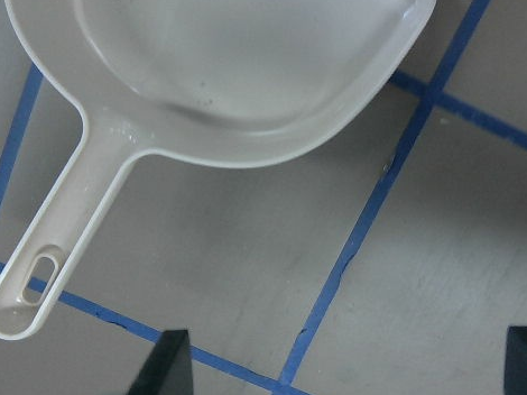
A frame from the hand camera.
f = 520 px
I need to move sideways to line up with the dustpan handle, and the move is 15.3 cm left.
